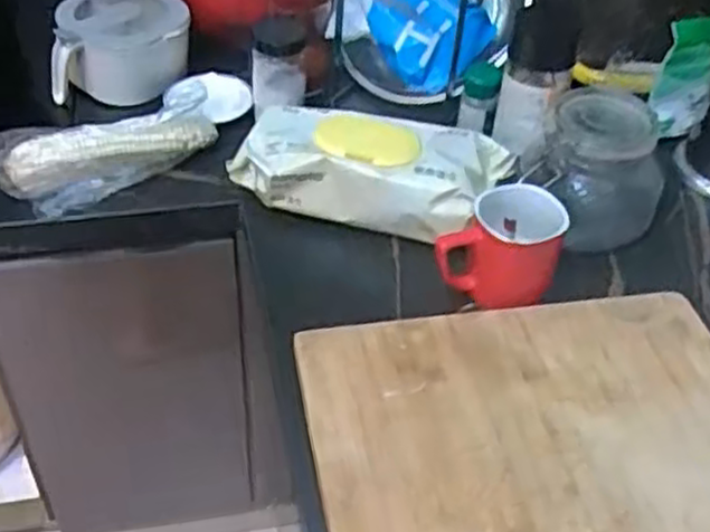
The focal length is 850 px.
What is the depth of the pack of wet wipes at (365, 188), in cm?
80.4
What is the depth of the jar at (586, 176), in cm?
76.5
